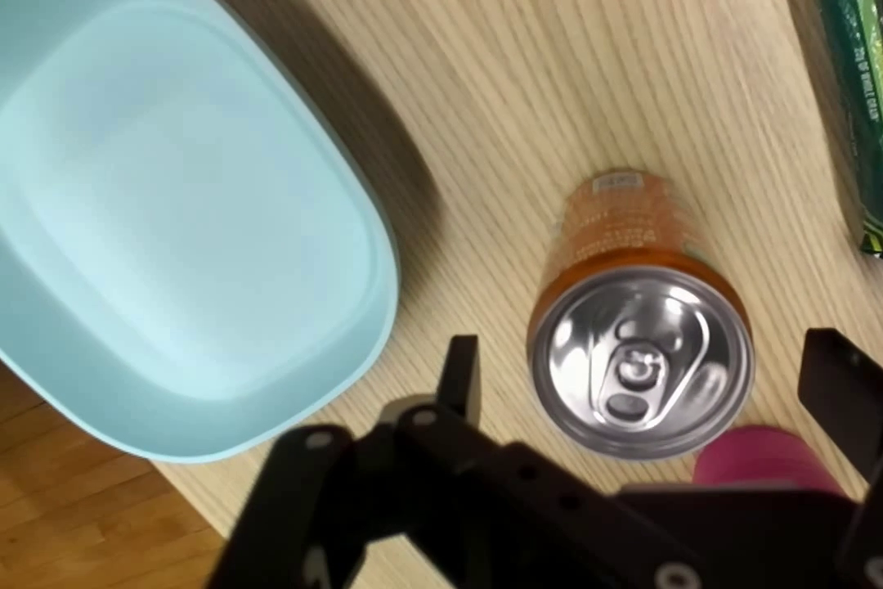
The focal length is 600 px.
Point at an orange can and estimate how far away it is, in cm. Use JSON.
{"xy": [641, 358], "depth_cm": 15.3}
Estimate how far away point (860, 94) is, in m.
0.199
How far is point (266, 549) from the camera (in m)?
0.084
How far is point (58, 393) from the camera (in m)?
0.262
